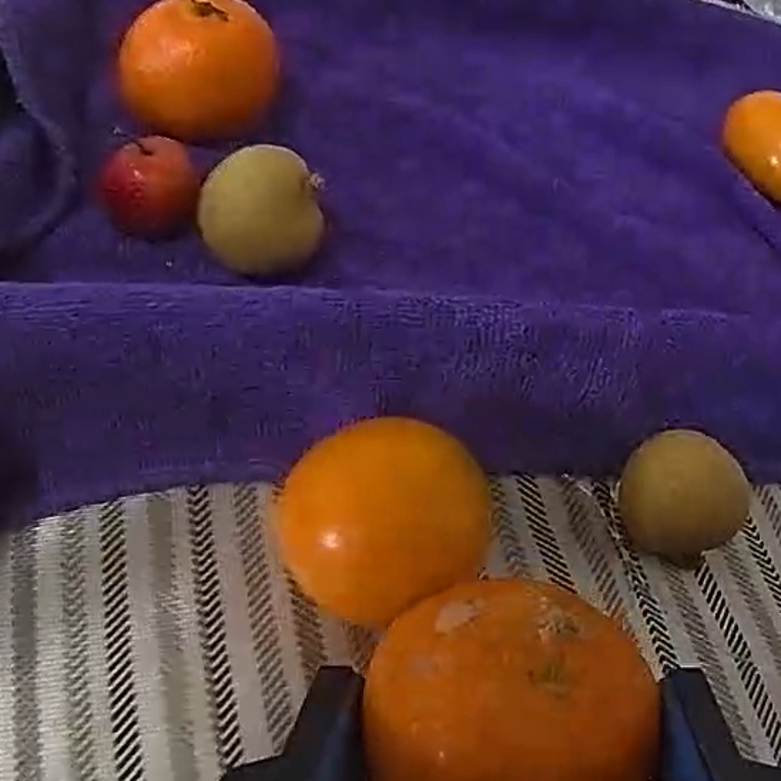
which is wider irl, the big orange at <510, 710> or the small red fruit at <147, 188>?
big orange
Compared with the big orange at <510, 710>, which side is the yellow-green fruit at <684, 490> on in the image, left or right?
right
From the camera's view, does the yellow-green fruit at <684, 490> sit to the right or to the left of the small red fruit at <147, 188>?
right
Which way, closer to the camera or farther from it, must the small red fruit at <147, 188> be carried to arrive at the big orange at <510, 710>?
closer
quick one: does the purple towel at <550, 272> move right or left to get to the yellow-green fruit at <684, 490>?
right
Direction in the image for moving the yellow-green fruit at <684, 490> to the small red fruit at <147, 188>? Answer up or down.
up
to bring the purple towel at <550, 272> to the big orange at <510, 710>, closer to camera or farther from camera?
closer
Along the camera's depth axis, is the yellow-green fruit at <684, 490> closer or farther than the big orange at <510, 710>?
farther
